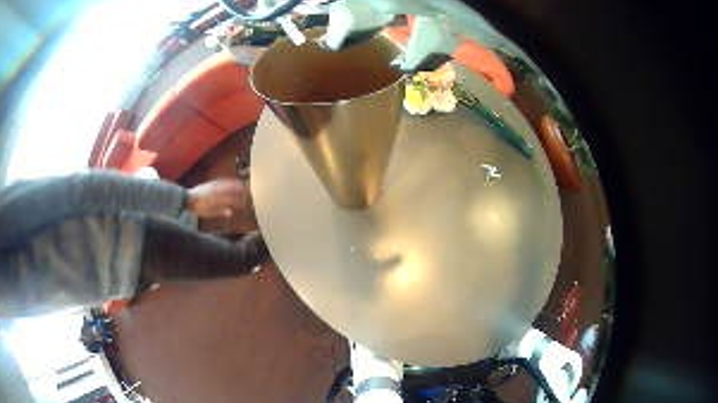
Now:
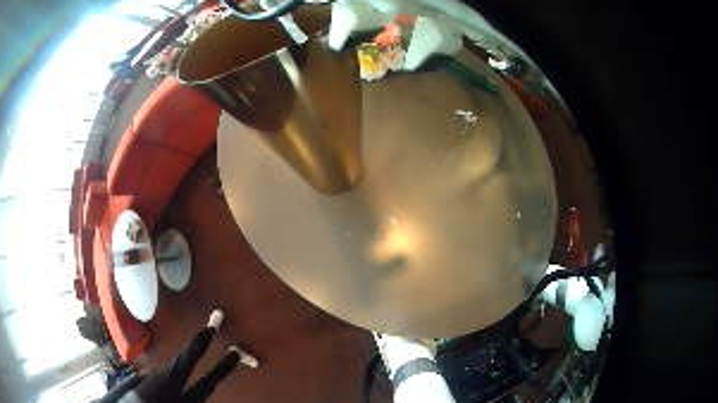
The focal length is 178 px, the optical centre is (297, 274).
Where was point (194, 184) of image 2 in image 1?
[218, 157]
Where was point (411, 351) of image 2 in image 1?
[379, 368]
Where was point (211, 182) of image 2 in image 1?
[236, 160]
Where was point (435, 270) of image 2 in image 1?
[421, 302]
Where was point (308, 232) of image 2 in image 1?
[317, 236]
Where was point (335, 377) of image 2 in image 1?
[304, 378]
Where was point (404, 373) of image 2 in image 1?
[367, 384]
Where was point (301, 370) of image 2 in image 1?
[274, 362]
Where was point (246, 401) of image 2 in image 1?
[214, 379]
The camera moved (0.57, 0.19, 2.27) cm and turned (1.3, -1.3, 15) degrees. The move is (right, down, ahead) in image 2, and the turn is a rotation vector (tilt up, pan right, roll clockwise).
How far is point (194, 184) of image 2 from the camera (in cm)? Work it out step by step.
In image 1: (218, 157)
Lens distortion: too large to triangulate
Depth: about 134.7 cm
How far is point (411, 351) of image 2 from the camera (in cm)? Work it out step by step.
In image 1: (379, 368)
Lens distortion: too large to triangulate
Depth: about 29.0 cm
